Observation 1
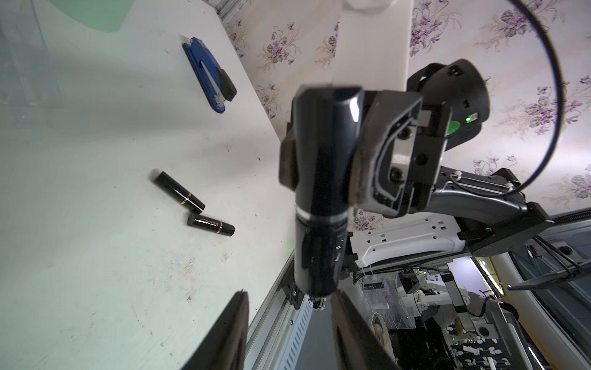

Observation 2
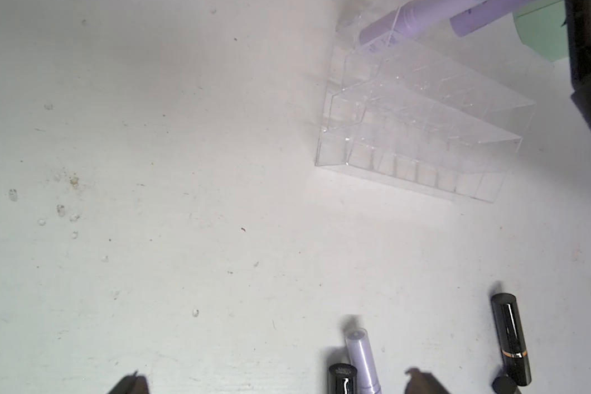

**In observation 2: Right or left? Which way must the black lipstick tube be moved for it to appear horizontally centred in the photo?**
left

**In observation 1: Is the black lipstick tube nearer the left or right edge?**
left

